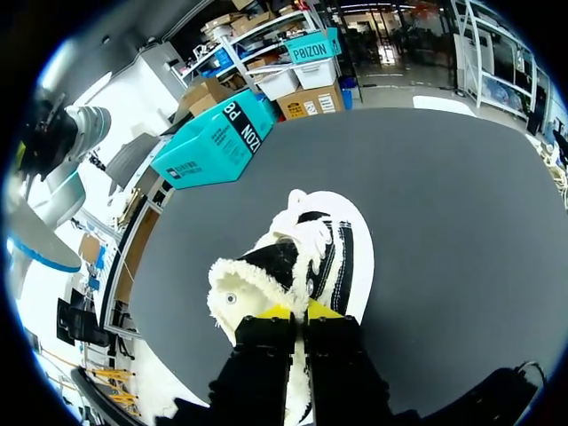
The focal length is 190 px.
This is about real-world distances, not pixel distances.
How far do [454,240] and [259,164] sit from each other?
41.0cm

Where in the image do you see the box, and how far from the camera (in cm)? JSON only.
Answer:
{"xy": [216, 137], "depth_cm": 34.2}

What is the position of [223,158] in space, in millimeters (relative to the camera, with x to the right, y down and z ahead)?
(-161, -149, 369)

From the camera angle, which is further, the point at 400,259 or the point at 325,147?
the point at 325,147

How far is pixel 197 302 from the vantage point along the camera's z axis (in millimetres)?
277

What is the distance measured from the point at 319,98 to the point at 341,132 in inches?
47.81

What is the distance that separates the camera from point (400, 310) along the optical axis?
0.167m

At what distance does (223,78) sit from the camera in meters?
2.141

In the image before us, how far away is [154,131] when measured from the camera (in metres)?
2.100

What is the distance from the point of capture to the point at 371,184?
0.882 ft

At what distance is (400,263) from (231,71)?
3.350m

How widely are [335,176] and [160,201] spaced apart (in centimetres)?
190.1

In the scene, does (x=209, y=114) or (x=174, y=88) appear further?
(x=174, y=88)

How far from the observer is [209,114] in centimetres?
49.5

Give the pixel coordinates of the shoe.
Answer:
(334, 252)

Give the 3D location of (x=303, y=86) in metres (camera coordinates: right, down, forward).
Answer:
(0.061, -1.113, 1.184)

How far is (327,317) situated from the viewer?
0.087m

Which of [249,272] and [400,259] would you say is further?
[400,259]

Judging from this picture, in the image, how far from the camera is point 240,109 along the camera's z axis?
37.9cm
